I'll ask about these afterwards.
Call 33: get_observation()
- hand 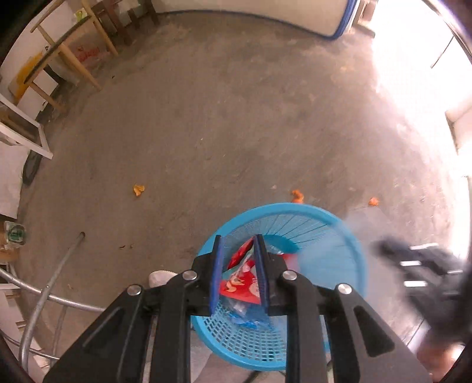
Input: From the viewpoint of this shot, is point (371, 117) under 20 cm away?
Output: No
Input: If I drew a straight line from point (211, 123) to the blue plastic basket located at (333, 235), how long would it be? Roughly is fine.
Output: 45 cm
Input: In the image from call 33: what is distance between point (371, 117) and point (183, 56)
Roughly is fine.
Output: 81 cm
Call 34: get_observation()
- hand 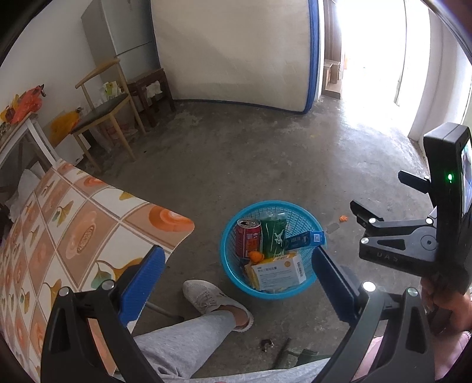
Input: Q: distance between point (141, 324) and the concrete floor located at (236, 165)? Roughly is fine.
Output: 82 cm
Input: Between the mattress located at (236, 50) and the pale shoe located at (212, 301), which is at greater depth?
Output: The mattress
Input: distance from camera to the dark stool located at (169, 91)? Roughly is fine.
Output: 131 cm
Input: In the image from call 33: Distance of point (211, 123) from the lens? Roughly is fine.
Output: 51 cm
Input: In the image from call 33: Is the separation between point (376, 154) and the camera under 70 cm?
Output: Yes
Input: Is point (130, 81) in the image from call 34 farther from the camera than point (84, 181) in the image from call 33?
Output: Yes
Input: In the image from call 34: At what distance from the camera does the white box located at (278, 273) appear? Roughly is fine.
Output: 38 cm
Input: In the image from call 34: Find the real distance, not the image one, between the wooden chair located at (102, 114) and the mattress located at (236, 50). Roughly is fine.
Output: 98 cm
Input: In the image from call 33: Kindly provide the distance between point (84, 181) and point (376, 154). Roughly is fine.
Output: 105 cm
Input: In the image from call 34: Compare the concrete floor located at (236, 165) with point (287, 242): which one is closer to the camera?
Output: Point (287, 242)
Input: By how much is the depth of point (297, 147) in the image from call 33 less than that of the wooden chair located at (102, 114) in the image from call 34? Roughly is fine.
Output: 28 cm
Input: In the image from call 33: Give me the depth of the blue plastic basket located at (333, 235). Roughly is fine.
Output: 25 cm
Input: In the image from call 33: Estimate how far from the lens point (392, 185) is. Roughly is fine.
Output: 43 cm
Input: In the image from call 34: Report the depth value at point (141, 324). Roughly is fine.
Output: 47 cm
